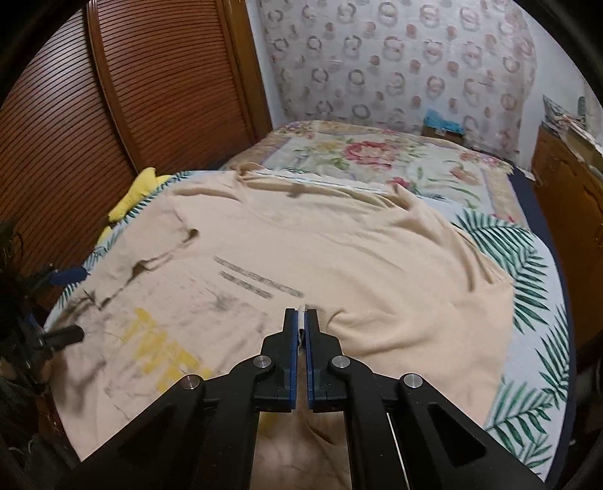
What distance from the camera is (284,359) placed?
84 millimetres

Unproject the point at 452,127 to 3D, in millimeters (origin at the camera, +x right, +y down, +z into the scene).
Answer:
(1062, -912, 1193)

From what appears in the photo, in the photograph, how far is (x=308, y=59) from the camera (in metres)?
1.382

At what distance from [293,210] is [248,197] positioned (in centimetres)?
7.5

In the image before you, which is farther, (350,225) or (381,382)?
(350,225)

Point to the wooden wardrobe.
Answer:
(112, 94)

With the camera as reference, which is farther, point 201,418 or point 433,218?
point 433,218

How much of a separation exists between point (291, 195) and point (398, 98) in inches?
67.03

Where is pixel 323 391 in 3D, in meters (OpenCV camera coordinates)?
(0.007, 0.045, 0.068)

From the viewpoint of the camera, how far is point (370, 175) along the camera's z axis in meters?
0.721

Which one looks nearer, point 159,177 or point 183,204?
point 183,204

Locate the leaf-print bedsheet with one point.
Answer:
(528,283)

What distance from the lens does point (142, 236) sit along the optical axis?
0.865 feet

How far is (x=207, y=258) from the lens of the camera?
231 millimetres

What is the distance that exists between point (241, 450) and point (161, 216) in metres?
0.323

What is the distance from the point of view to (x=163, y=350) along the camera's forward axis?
167mm

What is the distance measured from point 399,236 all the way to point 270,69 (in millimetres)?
2154

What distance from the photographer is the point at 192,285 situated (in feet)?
0.690

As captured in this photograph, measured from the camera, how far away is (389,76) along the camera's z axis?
1.244m
